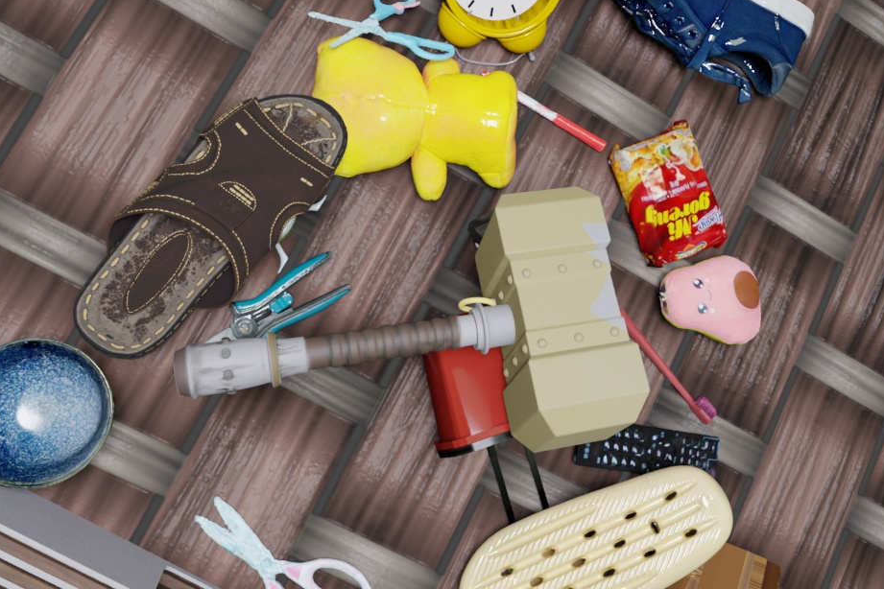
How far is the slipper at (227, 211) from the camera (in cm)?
69.8
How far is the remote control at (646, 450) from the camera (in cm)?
85.5
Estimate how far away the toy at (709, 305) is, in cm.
87.1
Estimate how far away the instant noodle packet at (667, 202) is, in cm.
87.9
